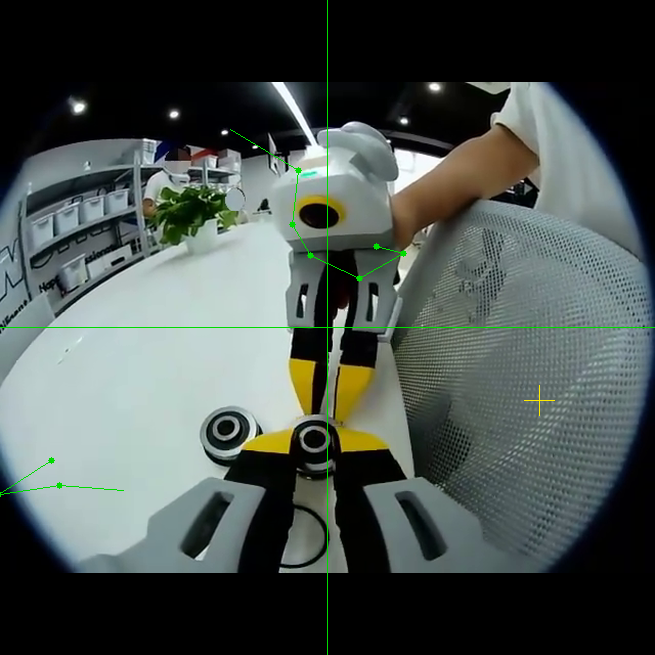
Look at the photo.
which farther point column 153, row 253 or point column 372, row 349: point column 153, row 253
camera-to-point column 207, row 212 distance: 0.623m
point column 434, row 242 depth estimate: 0.224m
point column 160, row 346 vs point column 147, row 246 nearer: point column 160, row 346
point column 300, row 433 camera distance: 0.124m
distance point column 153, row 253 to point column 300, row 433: 2.850m
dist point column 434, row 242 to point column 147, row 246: 2.744m
